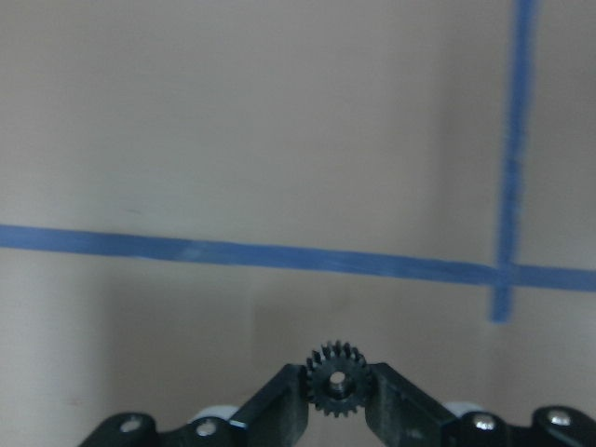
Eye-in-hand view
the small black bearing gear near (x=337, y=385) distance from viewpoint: 0.134 meters
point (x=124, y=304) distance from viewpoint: 0.193 meters
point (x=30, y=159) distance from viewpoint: 0.187 meters
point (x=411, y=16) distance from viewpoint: 0.186 meters
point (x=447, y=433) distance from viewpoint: 0.102 meters
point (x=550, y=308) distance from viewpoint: 0.199 meters
